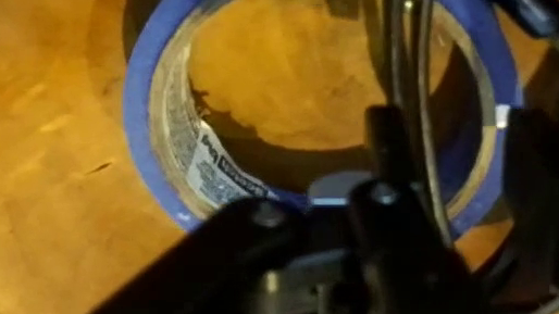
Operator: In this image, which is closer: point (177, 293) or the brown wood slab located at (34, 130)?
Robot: point (177, 293)
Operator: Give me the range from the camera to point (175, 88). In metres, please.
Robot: 0.20 m
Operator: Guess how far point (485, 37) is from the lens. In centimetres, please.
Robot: 17 cm
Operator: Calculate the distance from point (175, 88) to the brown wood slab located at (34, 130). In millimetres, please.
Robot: 40 mm
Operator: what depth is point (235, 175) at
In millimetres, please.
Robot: 222 mm
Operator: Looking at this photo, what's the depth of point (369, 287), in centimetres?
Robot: 11 cm
